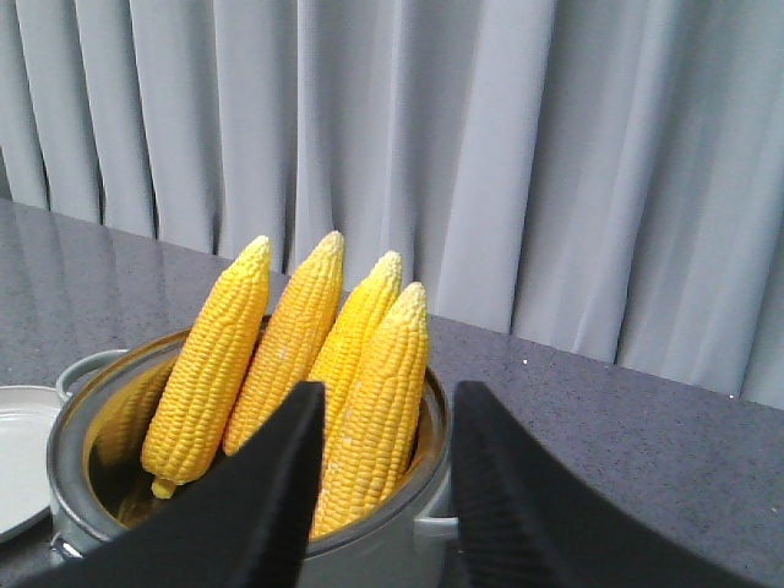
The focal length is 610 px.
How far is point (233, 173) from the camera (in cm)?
85.8
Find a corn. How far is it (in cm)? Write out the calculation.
Position in the image: (205, 380)
Edges: (159, 496), (265, 236)
Size in pixels = sqrt((265 - 159)**2 + (496 - 236)**2) = 281 px
Physical size ~ 19.1 cm
Depth = focal length * physical size / size in pixels = 610 * 19.1 / 281 = 41.5 cm
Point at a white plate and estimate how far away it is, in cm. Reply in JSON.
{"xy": [28, 407], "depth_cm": 55.8}
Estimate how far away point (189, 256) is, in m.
0.935
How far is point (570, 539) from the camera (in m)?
0.068
